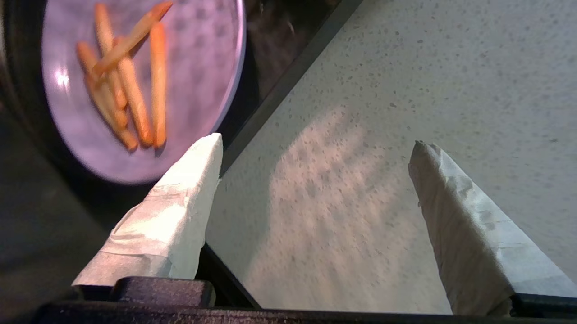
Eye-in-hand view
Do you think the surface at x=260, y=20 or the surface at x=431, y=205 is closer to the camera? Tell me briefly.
Pretty sure it's the surface at x=431, y=205.

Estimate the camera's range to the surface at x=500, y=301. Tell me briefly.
It's about 2.8 inches away.

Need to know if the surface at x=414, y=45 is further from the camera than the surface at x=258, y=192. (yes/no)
no

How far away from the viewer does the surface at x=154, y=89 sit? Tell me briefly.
8.7 inches.

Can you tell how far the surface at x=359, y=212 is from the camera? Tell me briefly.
Roughly 10.2 inches.

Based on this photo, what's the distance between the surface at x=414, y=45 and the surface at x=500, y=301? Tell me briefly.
Close to 8.4 inches.

